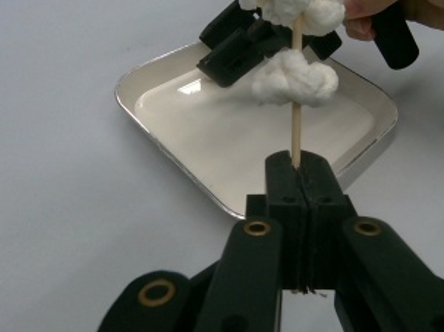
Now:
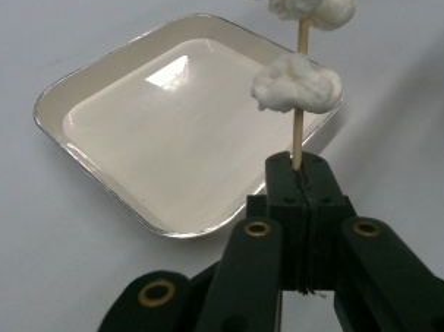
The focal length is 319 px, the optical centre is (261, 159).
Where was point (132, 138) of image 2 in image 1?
[195, 126]
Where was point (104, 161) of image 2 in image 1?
[171, 143]
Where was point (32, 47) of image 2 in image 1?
[105, 36]
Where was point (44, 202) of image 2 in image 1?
[118, 171]
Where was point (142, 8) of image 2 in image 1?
[203, 13]
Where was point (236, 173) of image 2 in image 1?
hidden
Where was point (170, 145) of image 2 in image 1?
[229, 136]
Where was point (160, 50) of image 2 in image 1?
hidden
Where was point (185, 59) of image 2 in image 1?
hidden
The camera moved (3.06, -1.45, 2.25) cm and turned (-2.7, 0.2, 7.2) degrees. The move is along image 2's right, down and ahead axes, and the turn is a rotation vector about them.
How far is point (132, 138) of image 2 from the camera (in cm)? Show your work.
Same point in image 1: (195, 126)
Lens distortion: small
With the camera's turn undone = (195, 126) rotated by (2.7, -0.2, -7.2) degrees = (189, 119)
Parallax in x = 189 - 132 = 57 px
Pixels from centre = 189 - 261 = -72 px
Depth = (focal length * move right - pixels from centre * move ahead) / parallax = (319 * 3.06 - (-72) * 2.25) / 57 = (976.14 - (-162)) / 57 = 1138.14 / 57 = 20.0 cm
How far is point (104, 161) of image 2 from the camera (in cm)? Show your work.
Same point in image 1: (171, 143)
Lens distortion: small
With the camera's turn undone = (171, 143) rotated by (2.7, -0.2, -7.2) degrees = (167, 139)
Parallax in x = 167 - 104 = 63 px
Pixels from centre = 167 - 261 = -94 px
Depth = (focal length * move right - pixels from centre * move ahead) / parallax = (319 * 3.06 - (-94) * 2.25) / 63 = (976.14 - (-211.5)) / 63 = 1187.64 / 63 = 18.9 cm
